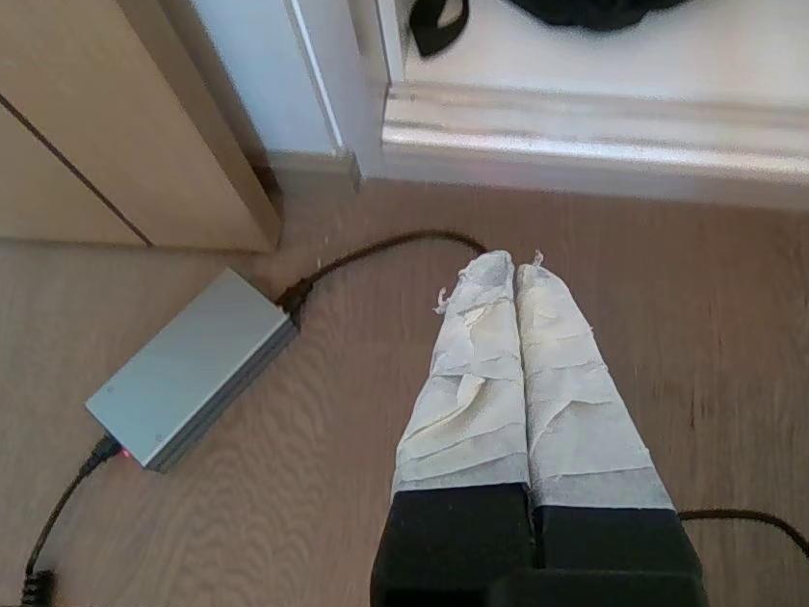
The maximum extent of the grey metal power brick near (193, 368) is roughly 21.1 cm.
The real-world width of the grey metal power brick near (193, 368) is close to 11.0 cm.
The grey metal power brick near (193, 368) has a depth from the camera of 66.6 cm.
